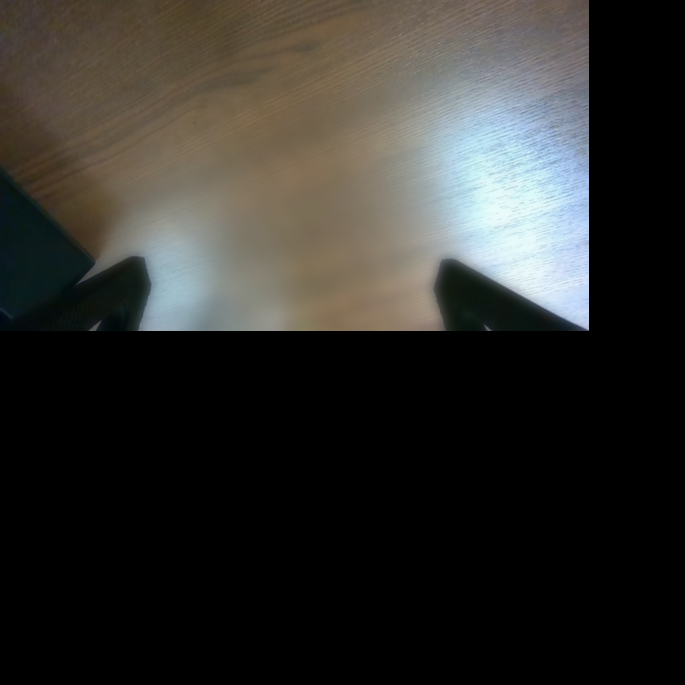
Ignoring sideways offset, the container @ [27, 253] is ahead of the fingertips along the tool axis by 0.142 m.
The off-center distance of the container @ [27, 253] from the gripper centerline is 0.247 m left.
